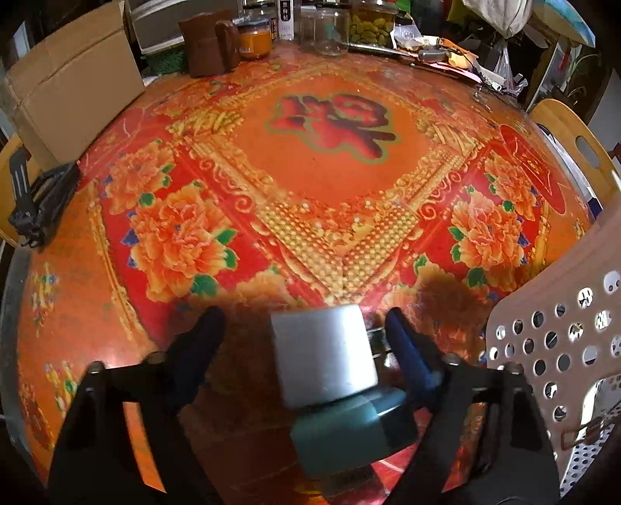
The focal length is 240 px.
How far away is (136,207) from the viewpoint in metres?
0.168

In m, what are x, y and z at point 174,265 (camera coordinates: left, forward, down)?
(0.088, 0.145, 0.014)

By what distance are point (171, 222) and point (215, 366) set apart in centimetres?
11.0

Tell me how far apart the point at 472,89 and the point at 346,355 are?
524 millimetres

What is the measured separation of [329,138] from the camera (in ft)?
0.662

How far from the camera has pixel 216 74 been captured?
288mm

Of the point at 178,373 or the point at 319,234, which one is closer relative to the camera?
the point at 178,373

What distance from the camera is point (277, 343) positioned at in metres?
0.097

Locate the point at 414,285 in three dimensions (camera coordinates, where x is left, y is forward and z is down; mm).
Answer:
(-70, 139, 26)

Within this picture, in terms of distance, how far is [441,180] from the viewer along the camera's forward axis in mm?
181

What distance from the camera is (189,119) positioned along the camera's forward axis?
22.5 cm

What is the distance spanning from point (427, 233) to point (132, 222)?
0.233 metres

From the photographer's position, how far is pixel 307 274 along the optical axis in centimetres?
14.4

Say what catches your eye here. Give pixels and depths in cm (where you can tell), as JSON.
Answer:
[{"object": "white perforated basket", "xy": [562, 333]}, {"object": "square white cap", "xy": [326, 357], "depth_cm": 9.4}, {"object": "cardboard box", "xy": [70, 89]}, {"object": "brown mug", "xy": [209, 43]}]

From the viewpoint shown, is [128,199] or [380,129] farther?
[380,129]

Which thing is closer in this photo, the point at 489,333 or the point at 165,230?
the point at 489,333

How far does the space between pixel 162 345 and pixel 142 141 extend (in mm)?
231

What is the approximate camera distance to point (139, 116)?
0.246m
